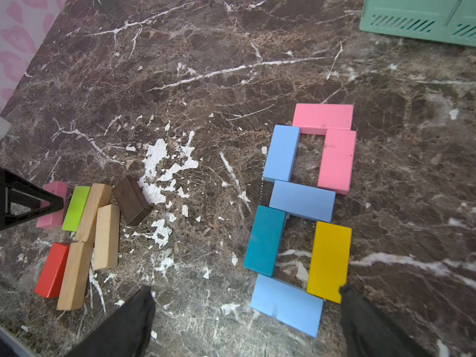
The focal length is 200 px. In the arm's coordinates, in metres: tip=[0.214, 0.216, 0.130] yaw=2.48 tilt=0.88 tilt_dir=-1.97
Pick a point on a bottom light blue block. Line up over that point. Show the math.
Bottom light blue block: pixel (286, 310)
Going straight down, the gripper lands at: (280, 283)
Error right in the image ≈ 0.005 m
Error up in the image ≈ -0.021 m
Image right, in the arm's axes = (cos(yaw), sin(yaw)) = (cos(2.48), sin(2.48)) = (-0.789, 0.614)
Image up, in the arm's axes = (-sin(yaw), cos(yaw)) = (-0.614, -0.789)
Move = error right × image right + error up × image up = 0.005 × (-0.789, 0.614) + (-0.021) × (-0.614, -0.789) = (0.009, 0.020) m
Target = tip + move = (0.214, 0.216) + (0.009, 0.020) = (0.223, 0.236) m
Distance to move = √(0.009² + 0.020²) = 0.022 m
Lined up to begin with (within 0.02 m)? 0.022 ≥ 0.02, so no
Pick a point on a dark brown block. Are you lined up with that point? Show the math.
Dark brown block: pixel (131, 201)
Going straight down, the gripper lands at: (280, 283)
Error right in the image ≈ -0.186 m
Error up in the image ≈ 0.084 m
Image right, in the arm's axes = (cos(yaw), sin(yaw)) = (cos(2.48), sin(2.48)) = (-0.789, 0.614)
Image up, in the arm's axes = (-sin(yaw), cos(yaw)) = (-0.614, -0.789)
Move = error right × image right + error up × image up = -0.186 × (-0.789, 0.614) + 0.084 × (-0.614, -0.789) = (0.095, -0.180) m
Target = tip + move = (0.214, 0.216) + (0.095, -0.180) = (0.309, 0.036) m
Distance to move = √(0.095² + (-0.180)²) = 0.204 m
Lined up (within 0.02 m)? 0.204 ≥ 0.02, so no
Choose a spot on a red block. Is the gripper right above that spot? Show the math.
Red block: pixel (52, 270)
Going straight down, the gripper lands at: (280, 283)
Error right in the image ≈ -0.301 m
Error up in the image ≈ 0.007 m
Image right, in the arm's axes = (cos(yaw), sin(yaw)) = (cos(2.48), sin(2.48)) = (-0.789, 0.614)
Image up, in the arm's axes = (-sin(yaw), cos(yaw)) = (-0.614, -0.789)
Move = error right × image right + error up × image up = -0.301 × (-0.789, 0.614) + 0.007 × (-0.614, -0.789) = (0.233, -0.190) m
Target = tip + move = (0.214, 0.216) + (0.233, -0.190) = (0.447, 0.026) m
Distance to move = √(0.233² + (-0.190)²) = 0.301 m
Lined up (within 0.02 m)? 0.301 ≥ 0.02, so no
